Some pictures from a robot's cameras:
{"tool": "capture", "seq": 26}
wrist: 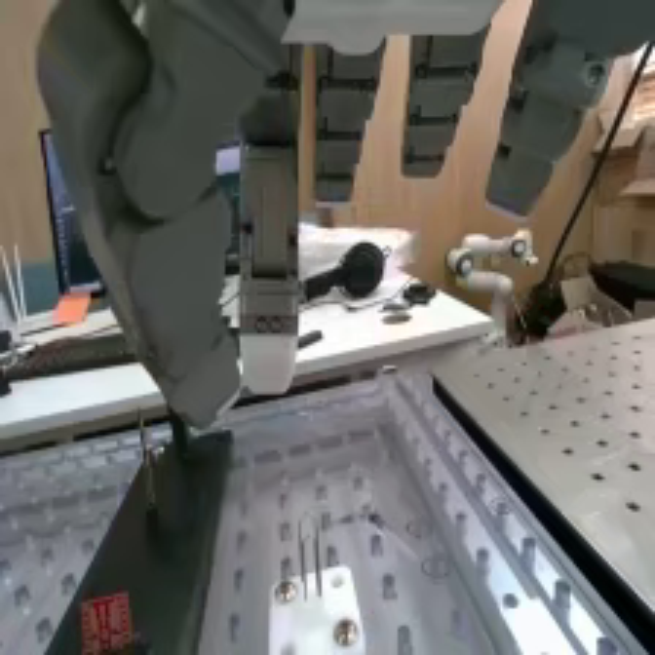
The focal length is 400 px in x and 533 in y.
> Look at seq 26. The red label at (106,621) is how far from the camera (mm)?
Around 169 millimeters.
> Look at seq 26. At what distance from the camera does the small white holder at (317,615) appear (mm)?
Around 176 millimeters.
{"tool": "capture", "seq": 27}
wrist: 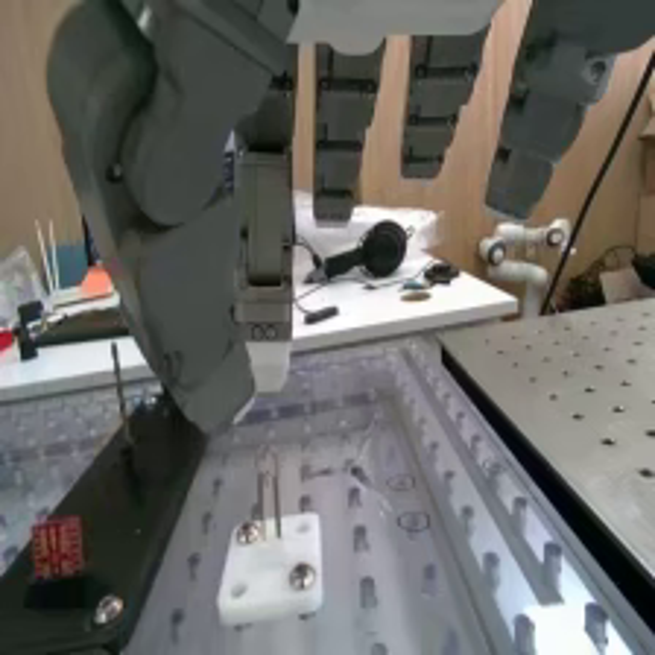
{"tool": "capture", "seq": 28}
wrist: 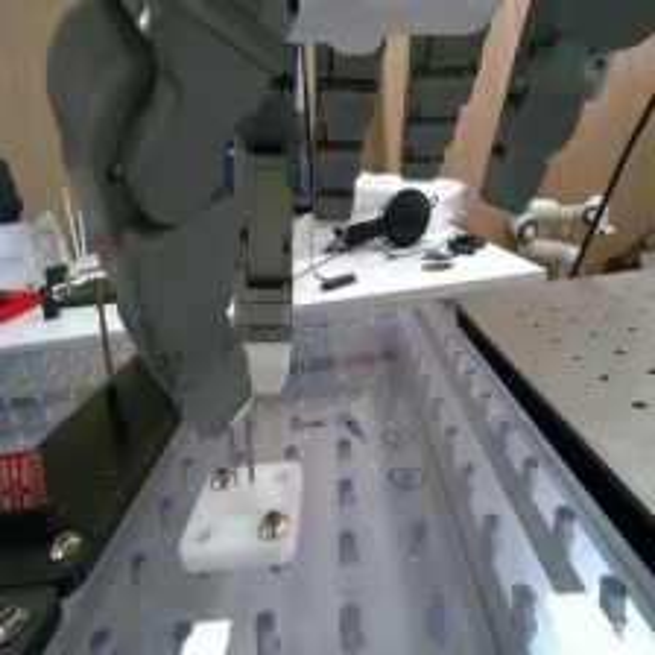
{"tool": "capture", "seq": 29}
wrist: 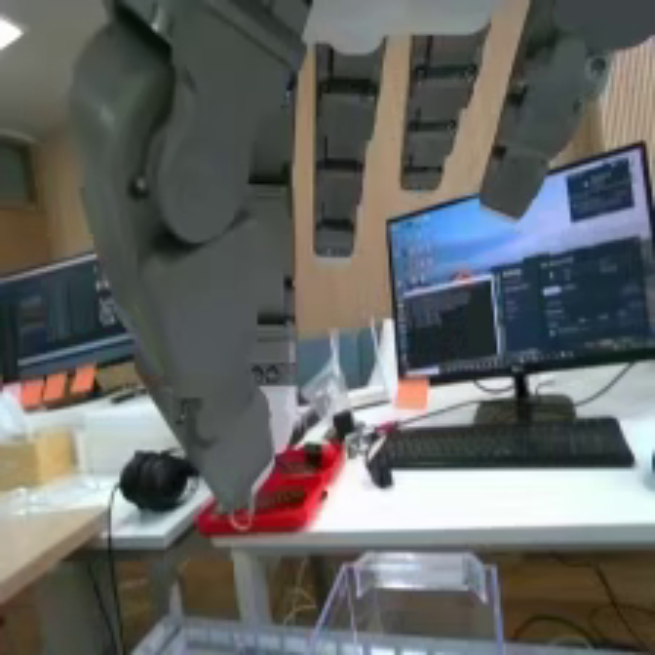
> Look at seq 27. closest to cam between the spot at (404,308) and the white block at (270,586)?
The white block at (270,586).
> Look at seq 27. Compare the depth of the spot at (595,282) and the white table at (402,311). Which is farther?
The spot at (595,282).
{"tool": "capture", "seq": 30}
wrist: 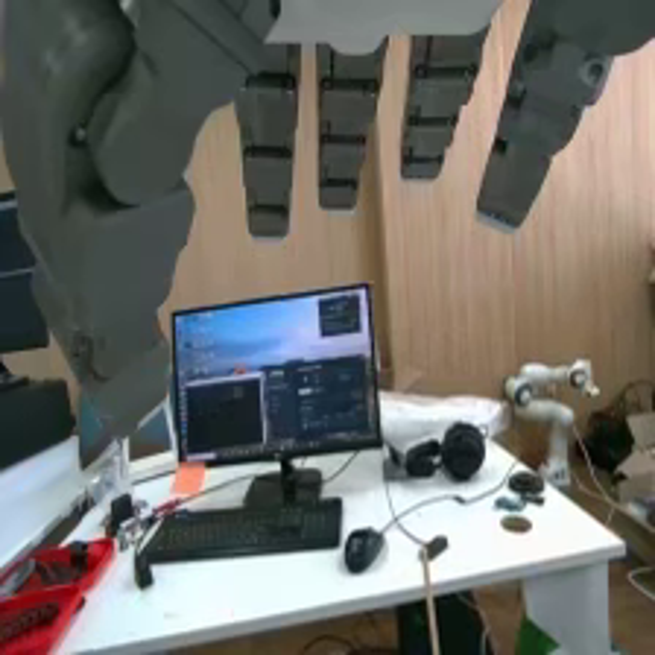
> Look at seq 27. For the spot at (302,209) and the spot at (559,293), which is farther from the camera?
The spot at (559,293).
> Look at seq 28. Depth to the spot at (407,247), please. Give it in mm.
Around 924 millimeters.
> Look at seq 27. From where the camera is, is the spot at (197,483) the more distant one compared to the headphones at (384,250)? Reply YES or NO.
NO.
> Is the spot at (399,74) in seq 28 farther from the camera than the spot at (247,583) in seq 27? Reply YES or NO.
YES.
